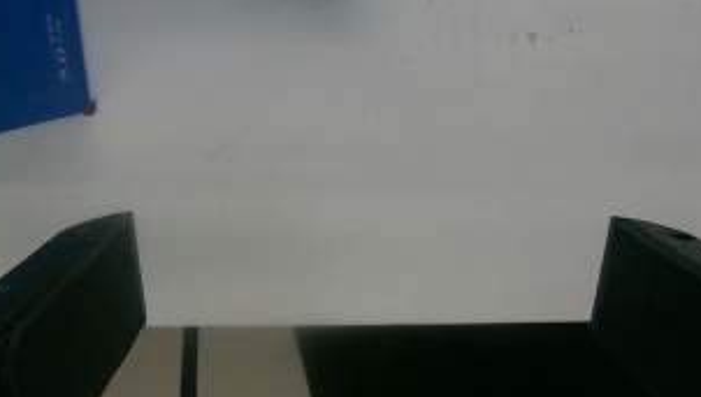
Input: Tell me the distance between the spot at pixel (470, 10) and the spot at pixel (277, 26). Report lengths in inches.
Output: I get 4.6 inches.
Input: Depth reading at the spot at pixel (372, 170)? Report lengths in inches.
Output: Roughly 13.1 inches.
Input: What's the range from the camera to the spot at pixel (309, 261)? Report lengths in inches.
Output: Depth: 13.6 inches.
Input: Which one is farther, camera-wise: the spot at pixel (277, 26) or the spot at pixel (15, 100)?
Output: The more distant is the spot at pixel (277, 26).
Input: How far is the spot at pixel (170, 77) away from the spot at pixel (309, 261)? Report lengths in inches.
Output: Just about 5.9 inches.
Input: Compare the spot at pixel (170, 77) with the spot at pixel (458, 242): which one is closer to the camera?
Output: the spot at pixel (170, 77)
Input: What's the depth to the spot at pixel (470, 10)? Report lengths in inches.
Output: It's 12.2 inches away.
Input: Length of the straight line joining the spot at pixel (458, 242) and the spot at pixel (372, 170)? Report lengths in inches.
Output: About 3.1 inches, straight-line.
